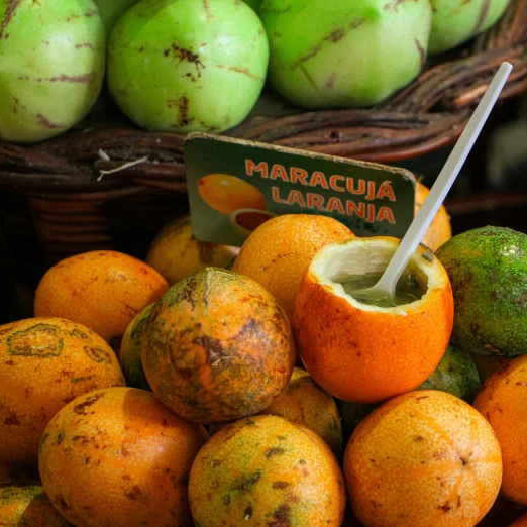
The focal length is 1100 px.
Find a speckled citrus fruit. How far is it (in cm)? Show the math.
Position in the image: (118, 460)
Edge pixels: (41, 452), (189, 466)
Size in the image = √((189 - 41)² + (466 - 452)²) = 149 px
Real size ≈ 6.8 cm
Depth = focal length × real size / size in the image = 1100 × 6.8 / 149 = 50.2 cm
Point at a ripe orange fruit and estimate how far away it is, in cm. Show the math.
Position in the image: (366, 329)
Edge pixels: (318, 384), (431, 252)
Size in the image = √((431 - 318)² + (384 - 252)²) = 174 px
Real size ≈ 8.1 cm
Depth = focal length × real size / size in the image = 1100 × 8.1 / 174 = 51.2 cm
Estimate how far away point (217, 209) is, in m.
0.668
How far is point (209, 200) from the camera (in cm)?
66.5
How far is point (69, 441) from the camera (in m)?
0.506
